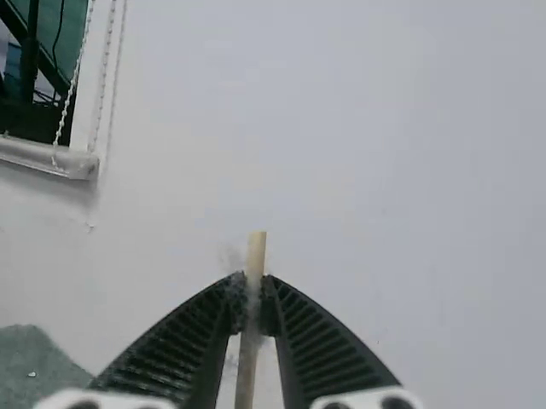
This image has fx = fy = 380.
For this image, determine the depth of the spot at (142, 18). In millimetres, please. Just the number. 417
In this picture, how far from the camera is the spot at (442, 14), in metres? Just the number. 0.274
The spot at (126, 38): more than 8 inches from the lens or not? yes
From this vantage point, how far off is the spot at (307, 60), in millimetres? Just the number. 323
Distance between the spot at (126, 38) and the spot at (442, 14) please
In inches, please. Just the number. 12.9
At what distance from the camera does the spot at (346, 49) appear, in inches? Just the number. 12.1
